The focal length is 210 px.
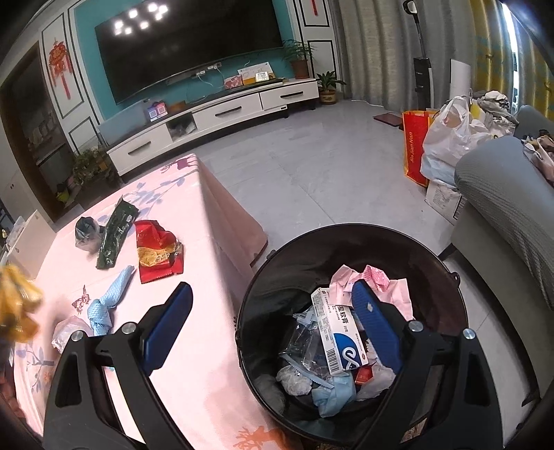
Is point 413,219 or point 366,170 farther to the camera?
point 366,170

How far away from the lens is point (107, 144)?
138.2cm

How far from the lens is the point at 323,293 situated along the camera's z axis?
0.296 meters

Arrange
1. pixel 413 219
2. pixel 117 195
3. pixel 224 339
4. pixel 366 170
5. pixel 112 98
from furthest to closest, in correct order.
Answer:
1. pixel 112 98
2. pixel 366 170
3. pixel 413 219
4. pixel 117 195
5. pixel 224 339

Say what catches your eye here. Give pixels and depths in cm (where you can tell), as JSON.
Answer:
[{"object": "dark green packet", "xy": [115, 235], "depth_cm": 29.4}, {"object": "small dark crumpled bag", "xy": [84, 230]}, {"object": "knotted light blue cloth scrap", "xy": [108, 303], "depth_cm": 19.8}, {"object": "round black trash bin", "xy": [447, 277], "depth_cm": 15.8}, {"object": "white-and-blue medicine box", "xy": [341, 338], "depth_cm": 24.3}]

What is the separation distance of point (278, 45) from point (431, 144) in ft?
5.951

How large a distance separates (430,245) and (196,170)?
79.6cm

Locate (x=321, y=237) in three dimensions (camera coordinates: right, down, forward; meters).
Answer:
(0.052, 0.015, 0.233)

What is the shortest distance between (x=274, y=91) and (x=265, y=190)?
1174 mm

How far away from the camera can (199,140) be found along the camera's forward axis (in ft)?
5.578

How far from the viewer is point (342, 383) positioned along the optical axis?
0.667ft

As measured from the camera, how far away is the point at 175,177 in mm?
423

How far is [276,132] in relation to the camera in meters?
1.597

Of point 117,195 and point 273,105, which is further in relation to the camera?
point 273,105

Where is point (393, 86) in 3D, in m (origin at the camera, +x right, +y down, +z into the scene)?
(1.140, -1.332, 1.495)

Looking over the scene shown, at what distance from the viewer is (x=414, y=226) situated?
0.707 meters

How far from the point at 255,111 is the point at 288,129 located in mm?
382

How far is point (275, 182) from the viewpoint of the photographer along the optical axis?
42.37 inches
